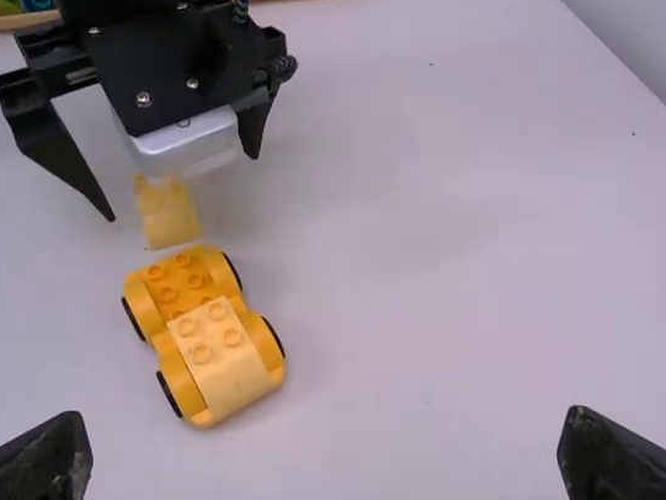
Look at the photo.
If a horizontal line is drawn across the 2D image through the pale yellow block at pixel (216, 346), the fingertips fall below it.
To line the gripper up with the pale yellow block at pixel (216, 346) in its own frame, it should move 5.2 centimetres left and 6.4 centimetres down.
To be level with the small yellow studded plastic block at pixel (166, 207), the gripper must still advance 20.5 centimetres.
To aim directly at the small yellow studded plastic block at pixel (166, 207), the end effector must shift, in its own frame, down.
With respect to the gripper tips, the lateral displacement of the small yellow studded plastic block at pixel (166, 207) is 9.6 centimetres left.
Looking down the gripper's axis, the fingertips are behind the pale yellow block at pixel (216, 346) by 11.7 centimetres.
